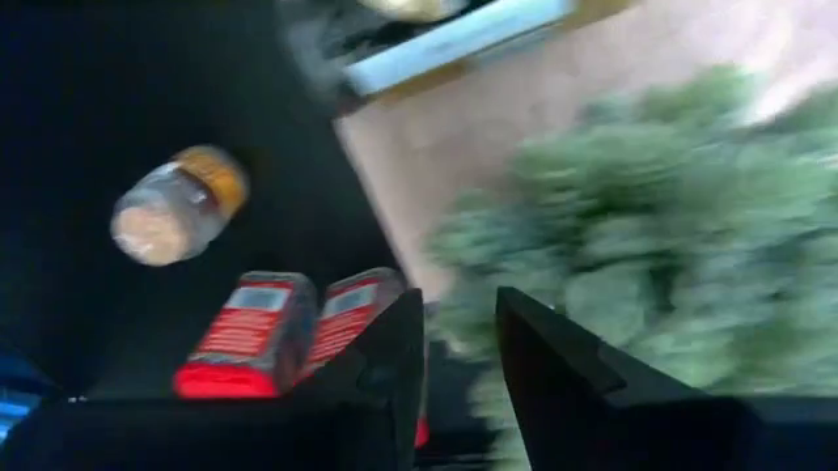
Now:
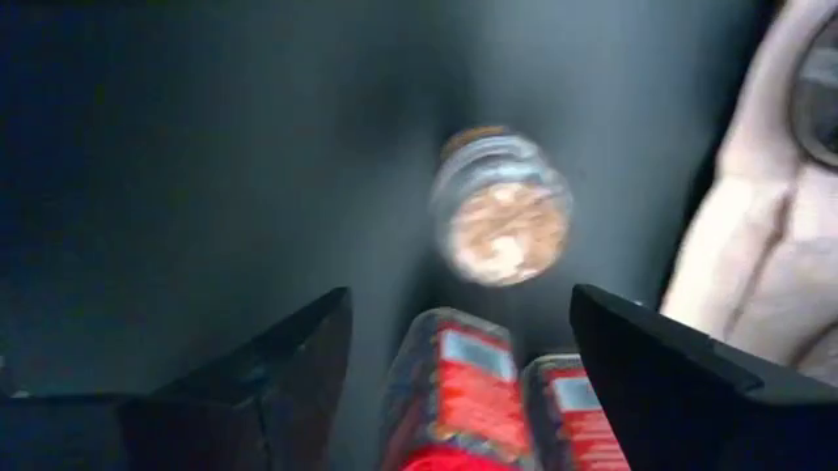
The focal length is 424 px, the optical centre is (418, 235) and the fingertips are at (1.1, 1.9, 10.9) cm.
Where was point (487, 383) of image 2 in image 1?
[255, 316]
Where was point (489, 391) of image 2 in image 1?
[253, 321]
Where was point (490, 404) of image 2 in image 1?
[245, 330]
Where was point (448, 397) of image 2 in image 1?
[216, 331]
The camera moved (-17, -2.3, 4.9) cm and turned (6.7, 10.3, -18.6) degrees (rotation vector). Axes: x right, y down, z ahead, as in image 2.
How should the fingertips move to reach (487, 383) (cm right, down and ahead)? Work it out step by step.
In image 1: (255, 316)
Lens distortion: small
Without the rotation = (255, 316) rotated by (-6.7, -10.3, 18.6) degrees = (127, 301)
Parallax in x = 127 - 487 = -360 px
Pixels from centre = 127 - 418 = -291 px
Depth = (focal length * move right - pixels from centre * move ahead) / parallax = (424 * (-17) - (-291) * 4.9) / (-360) = (-7208 - (-1425.9)) / (-360) = -5782.1 / (-360) = 16.1 cm
Right of the camera = (x - centre x) * depth / focal length = (487 - 418) * 16.1 / 424 = 2.6 cm
Down from the camera = (y - centre y) * depth / focal length = (383 - 235) * 16.1 / 424 = 5.6 cm
From the fingertips = (right, down, depth) - fingertips = (2.6, 5.6, 16.1) - (1.1, 1.9, 10.9) = (1.5, 3.7, 5.2) cm
Between the fingers? no
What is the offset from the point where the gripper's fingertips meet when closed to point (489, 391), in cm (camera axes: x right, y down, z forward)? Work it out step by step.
In image 1: (253, 321)
Lens distortion: small
Without the rotation = (253, 321) rotated by (-6.7, -10.3, 18.6) degrees = (122, 306)
Parallax in x = 122 - 489 = -367 px
Pixels from centre = 122 - 418 = -296 px
Depth = (focal length * move right - pixels from centre * move ahead) / parallax = (424 * (-17) - (-296) * 4.9) / (-367) = (-7208 - (-1450.4)) / (-367) = -5757.6 / (-367) = 15.7 cm
Right of the camera = (x - centre x) * depth / focal length = (489 - 418) * 15.7 / 424 = 2.6 cm
Down from the camera = (y - centre y) * depth / focal length = (391 - 235) * 15.7 / 424 = 5.8 cm
From the fingertips = (right, down, depth) - fingertips = (2.6, 5.8, 15.7) - (1.1, 1.9, 10.9) = (1.5, 3.9, 4.8) cm
Between the fingers? no
